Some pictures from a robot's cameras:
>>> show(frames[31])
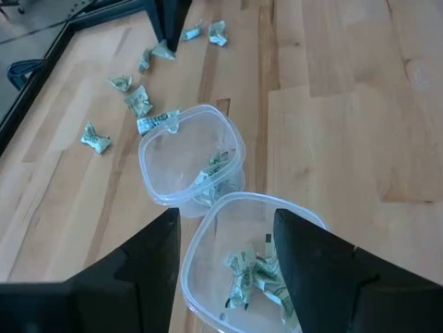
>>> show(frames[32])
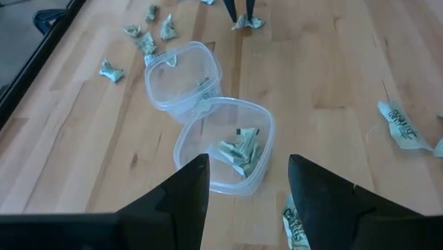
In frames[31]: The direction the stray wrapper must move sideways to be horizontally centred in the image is right.
